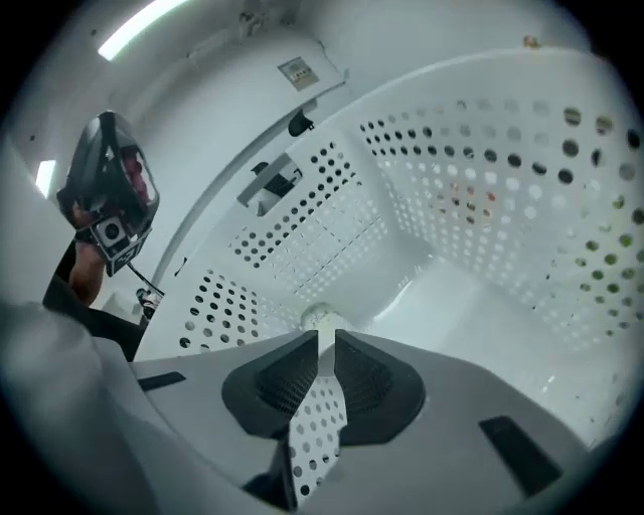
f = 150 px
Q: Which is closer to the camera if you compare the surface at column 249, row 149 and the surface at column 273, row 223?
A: The surface at column 273, row 223
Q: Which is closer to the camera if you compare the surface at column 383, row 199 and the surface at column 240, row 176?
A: The surface at column 383, row 199
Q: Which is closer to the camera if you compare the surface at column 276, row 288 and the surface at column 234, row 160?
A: The surface at column 276, row 288
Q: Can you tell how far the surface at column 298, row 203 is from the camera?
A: 0.187 metres
